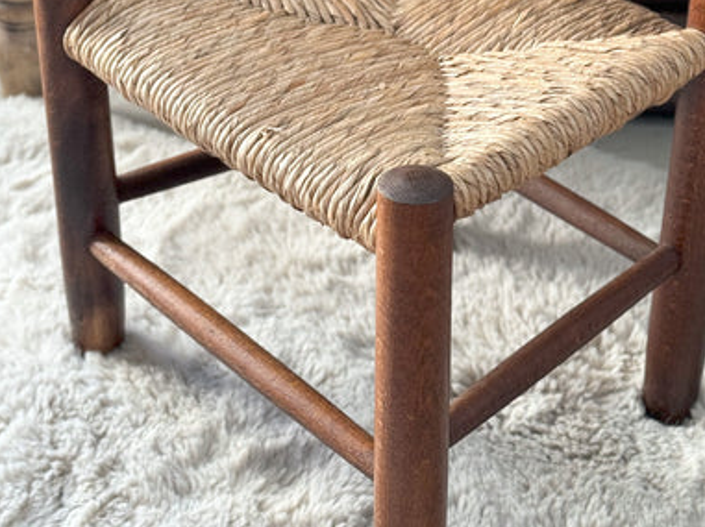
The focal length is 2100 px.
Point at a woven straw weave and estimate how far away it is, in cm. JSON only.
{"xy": [378, 54], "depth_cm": 104.8}
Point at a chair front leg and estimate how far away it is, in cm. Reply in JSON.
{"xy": [411, 400], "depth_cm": 93.9}
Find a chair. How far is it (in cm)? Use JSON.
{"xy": [450, 12], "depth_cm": 108.9}
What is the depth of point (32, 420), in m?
1.126
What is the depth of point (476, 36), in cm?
106.9
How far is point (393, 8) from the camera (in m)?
1.092
